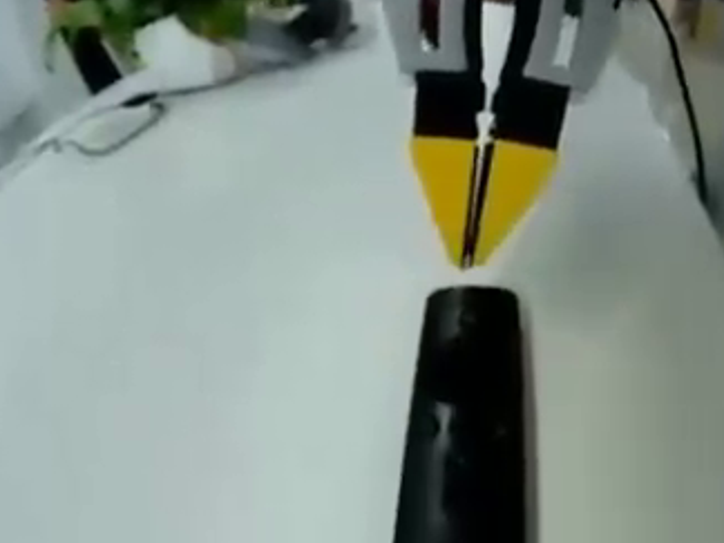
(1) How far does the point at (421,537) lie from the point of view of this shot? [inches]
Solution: About 4.6 in.
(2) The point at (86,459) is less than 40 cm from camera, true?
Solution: Yes
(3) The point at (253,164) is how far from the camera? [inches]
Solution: 14.3 in.
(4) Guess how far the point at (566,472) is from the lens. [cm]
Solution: About 13.1 cm from the camera.
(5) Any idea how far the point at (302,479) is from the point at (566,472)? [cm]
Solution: Estimated: 8.9 cm.
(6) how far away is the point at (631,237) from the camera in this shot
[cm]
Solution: Maybe 21.6 cm.
